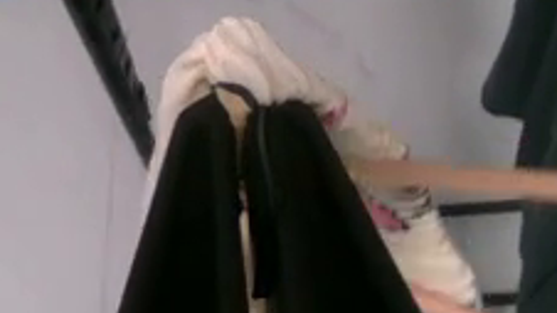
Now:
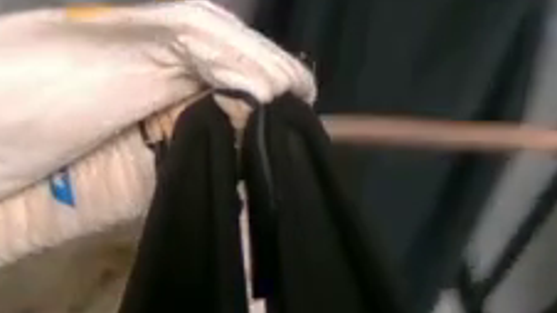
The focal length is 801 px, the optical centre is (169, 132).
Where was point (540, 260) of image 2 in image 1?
out of view
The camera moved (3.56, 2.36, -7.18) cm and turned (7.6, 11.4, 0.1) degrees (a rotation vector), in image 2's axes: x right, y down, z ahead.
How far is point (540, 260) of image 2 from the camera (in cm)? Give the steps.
Match in image 1: out of view, so can't triangulate
Depth by eye ~ 136.1 cm
